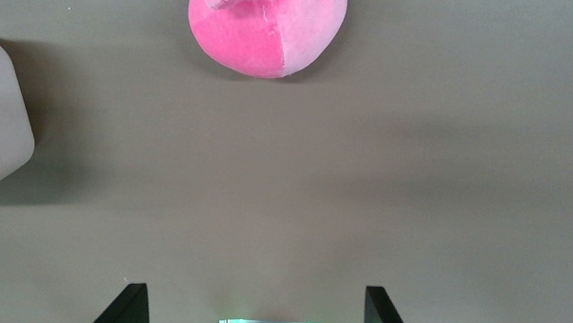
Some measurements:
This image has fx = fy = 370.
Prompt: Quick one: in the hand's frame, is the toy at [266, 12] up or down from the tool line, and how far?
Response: Up by 18 centimetres.

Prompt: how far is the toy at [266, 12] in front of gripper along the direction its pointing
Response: Approx. 23 centimetres.

